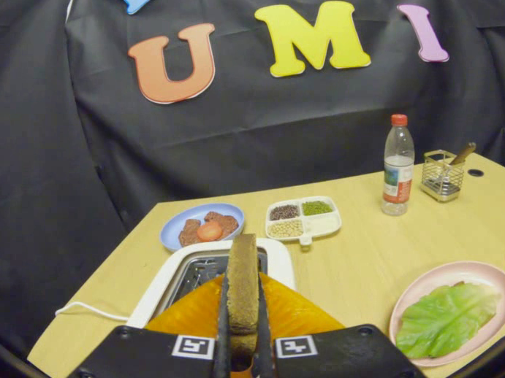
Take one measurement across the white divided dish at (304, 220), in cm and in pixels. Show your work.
True size ≈ 16.3 cm
Opposite edges: (265, 228), (340, 215)
Size in the image = √((340 − 265)² + (228 − 215)²) = 76 px
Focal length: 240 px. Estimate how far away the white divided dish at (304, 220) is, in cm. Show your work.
Distance = focal length × true size / size in the image = 240 × 16.3 / 76 = 51.5 cm
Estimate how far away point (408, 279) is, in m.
0.25
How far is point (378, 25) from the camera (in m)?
0.61
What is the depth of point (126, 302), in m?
0.30
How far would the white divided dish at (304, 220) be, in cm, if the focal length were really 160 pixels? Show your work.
Distance = focal length × true size / size in the image = 160 × 16.3 / 76 = 34.3 cm
